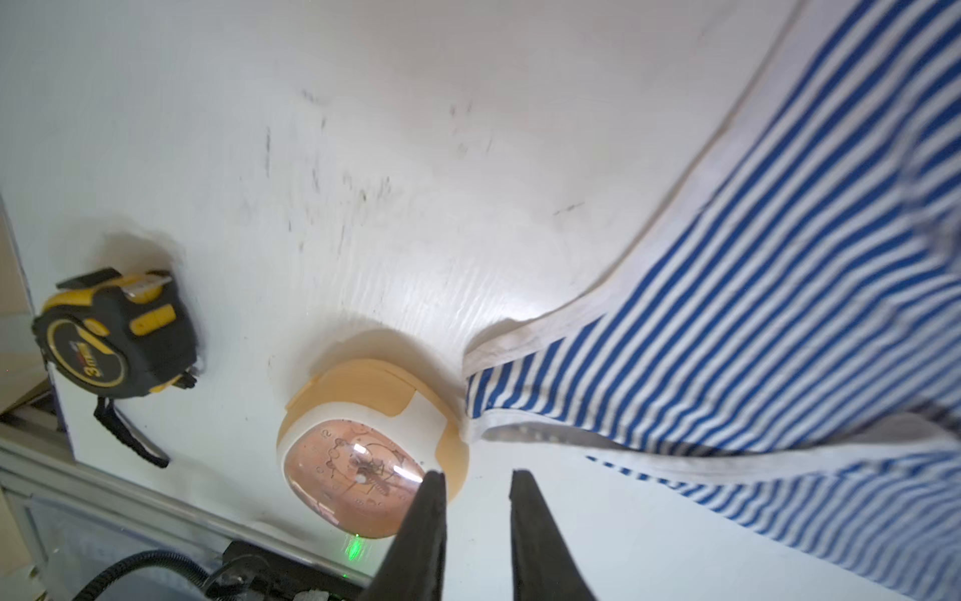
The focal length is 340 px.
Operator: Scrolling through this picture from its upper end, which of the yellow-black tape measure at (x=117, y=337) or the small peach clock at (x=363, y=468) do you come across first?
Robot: The yellow-black tape measure.
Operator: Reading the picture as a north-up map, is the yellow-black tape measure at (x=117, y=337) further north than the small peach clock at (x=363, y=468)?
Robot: Yes.
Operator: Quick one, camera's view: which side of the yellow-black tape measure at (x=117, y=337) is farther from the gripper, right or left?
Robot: Left.
